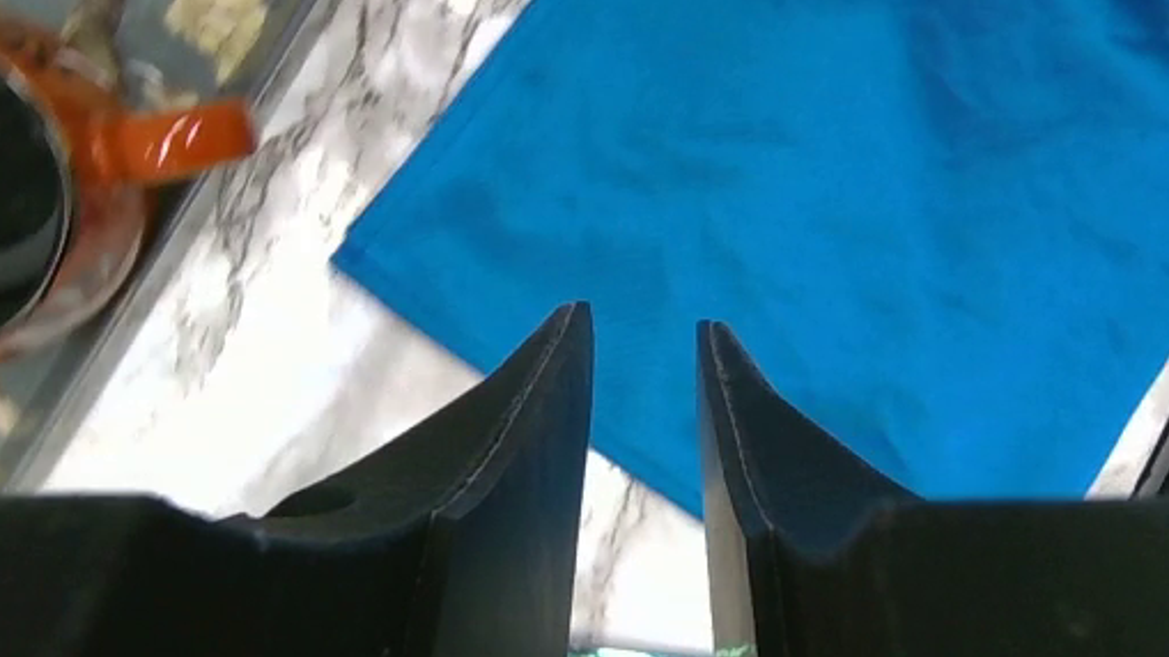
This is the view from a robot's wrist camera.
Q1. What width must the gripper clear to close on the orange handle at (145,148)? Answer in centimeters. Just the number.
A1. 1.4

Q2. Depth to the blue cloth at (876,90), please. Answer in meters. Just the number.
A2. 0.282

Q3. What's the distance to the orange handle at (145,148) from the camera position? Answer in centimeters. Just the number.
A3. 18.2

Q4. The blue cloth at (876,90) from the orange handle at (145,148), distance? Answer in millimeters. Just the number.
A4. 200

